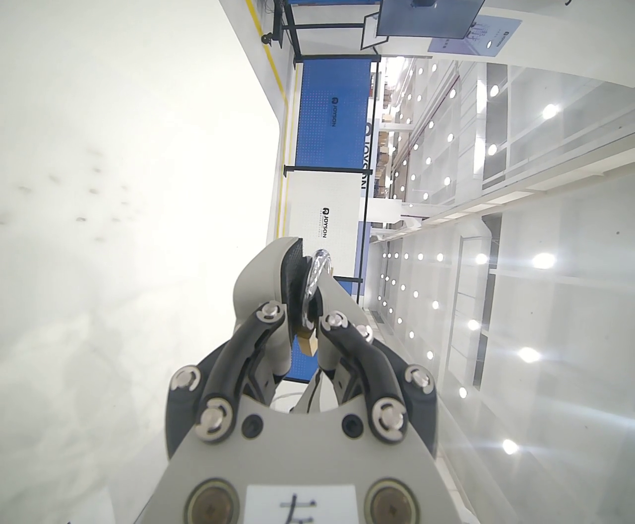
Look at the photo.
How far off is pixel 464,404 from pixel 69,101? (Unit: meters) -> I get 7.238 meters.
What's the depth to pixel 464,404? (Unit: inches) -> The camera is 207.7 inches from pixel 464,404.
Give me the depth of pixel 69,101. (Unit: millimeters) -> Maybe 153 millimeters.
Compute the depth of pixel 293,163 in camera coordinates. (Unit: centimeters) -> Depth: 318.7 centimeters.
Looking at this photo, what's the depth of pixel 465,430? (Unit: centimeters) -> I'd estimate 511.4 centimeters.
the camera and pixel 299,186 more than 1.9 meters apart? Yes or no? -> Yes
